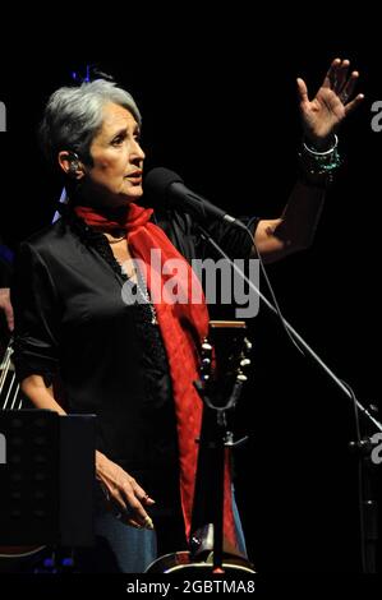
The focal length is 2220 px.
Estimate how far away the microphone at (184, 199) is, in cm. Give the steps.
Edge pixels: (144, 186), (248, 227)
Physical size parallel to the image plane: about 24.1 cm
Size in the image = sqrt((248 - 144)^2 + (227 - 186)^2) = 112 px
Depth = focal length * physical size / size in the image = 2220 * 24.1 / 112 = 477.7 cm
